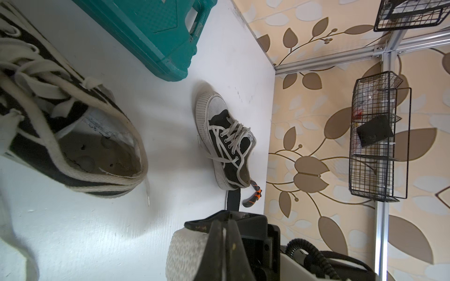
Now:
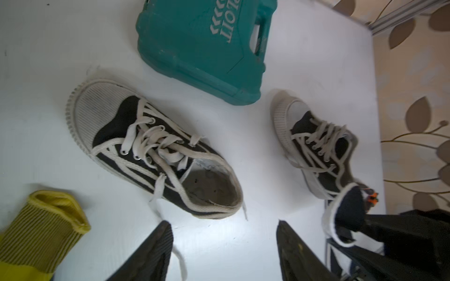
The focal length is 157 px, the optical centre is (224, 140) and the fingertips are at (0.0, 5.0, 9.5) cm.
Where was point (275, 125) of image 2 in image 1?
[196, 113]
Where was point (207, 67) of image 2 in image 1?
[130, 11]
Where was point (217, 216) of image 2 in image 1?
[108, 190]
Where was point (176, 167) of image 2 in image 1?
[49, 113]
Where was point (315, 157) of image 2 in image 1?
[225, 149]
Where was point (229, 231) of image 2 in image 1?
[123, 218]
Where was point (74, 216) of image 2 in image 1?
out of view
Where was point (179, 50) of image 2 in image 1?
out of view
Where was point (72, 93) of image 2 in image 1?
out of view
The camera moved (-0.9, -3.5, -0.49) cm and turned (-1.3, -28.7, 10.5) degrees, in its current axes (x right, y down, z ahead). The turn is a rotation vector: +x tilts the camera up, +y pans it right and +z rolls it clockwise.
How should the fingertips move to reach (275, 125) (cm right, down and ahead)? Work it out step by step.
In image 1: (196, 113)
Lens distortion: small
Without the rotation = (196, 113) rotated by (1.3, 28.7, -10.5) degrees = (271, 107)
Shift in y = 107 − 125 = -18 px
Pixels from centre = 107 − 140 = -33 px
Depth = (focal length × move down − pixels from centre × move ahead) ÷ shift = (157 × (-3.5) − (-33) × (-0.49)) ÷ (-18) = (-549.5 − 16.17) ÷ (-18) = -565.67 ÷ (-18) = 31.4 cm
Right of the camera ≈ 10.2 cm
Down from the camera ≈ -2.7 cm
From the fingertips = (right, down, depth) − fingertips = (10.2, -2.7, 31.4) − (0.0, 5.0, 9.5) = (10.2, -7.7, 21.9) cm
Between the fingers? no
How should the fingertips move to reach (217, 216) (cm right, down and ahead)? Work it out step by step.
In image 1: (108, 190)
Lens distortion: small
Without the rotation = (108, 190) rotated by (1.3, 28.7, -10.5) degrees = (211, 188)
Shift in y = 188 − 216 = -28 px
Pixels from centre = 188 − 140 = 48 px
Depth = (focal length × move down − pixels from centre × move ahead) ÷ shift = (157 × (-3.5) − 48 × (-0.49)) ÷ (-28) = (-549.5 − (-23.52)) ÷ (-28) = -525.98 ÷ (-28) = 18.8 cm
Right of the camera ≈ -0.8 cm
Down from the camera ≈ 8.6 cm
From the fingertips = (right, down, depth) − fingertips = (-0.8, 8.6, 18.8) − (0.0, 5.0, 9.5) = (-0.8, 3.6, 9.3) cm
Between the fingers? no
